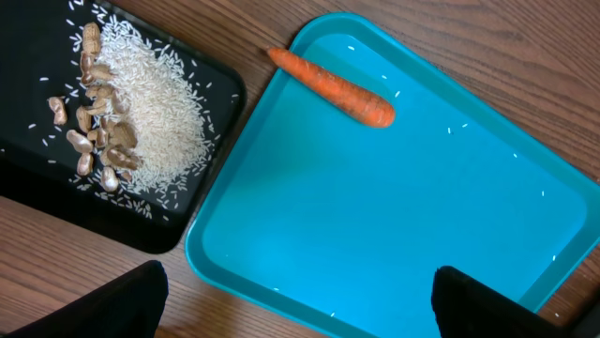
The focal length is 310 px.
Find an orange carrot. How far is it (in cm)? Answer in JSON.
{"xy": [361, 103], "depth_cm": 27.0}
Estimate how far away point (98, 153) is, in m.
0.29
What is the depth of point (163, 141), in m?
0.29
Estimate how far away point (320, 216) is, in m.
0.33
